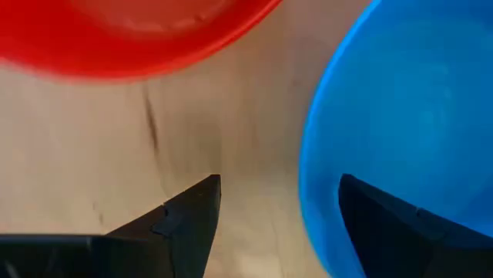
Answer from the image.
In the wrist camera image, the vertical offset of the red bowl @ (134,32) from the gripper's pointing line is 6 centimeters up.
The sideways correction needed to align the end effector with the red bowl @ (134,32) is 6 centimeters to the left.
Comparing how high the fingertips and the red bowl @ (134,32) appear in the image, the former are lower.
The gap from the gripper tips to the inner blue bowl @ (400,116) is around 7 centimeters.
